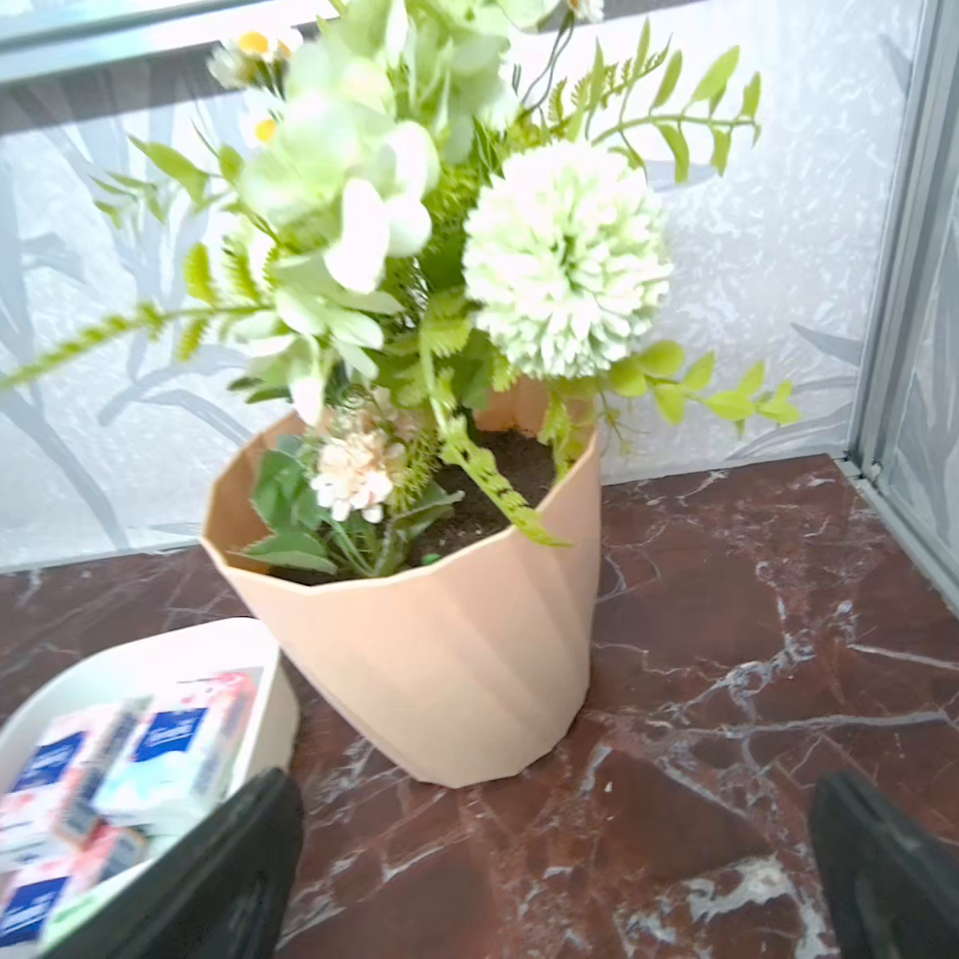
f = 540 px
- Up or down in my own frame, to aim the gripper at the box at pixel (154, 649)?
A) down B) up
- A
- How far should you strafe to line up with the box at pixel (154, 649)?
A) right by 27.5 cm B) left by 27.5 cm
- B
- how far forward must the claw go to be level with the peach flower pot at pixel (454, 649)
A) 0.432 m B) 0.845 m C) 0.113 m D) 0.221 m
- C
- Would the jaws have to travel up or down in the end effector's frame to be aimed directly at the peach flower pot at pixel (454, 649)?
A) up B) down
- B
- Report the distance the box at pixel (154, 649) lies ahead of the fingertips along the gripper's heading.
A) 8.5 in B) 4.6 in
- A
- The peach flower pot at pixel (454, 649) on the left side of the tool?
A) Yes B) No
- A
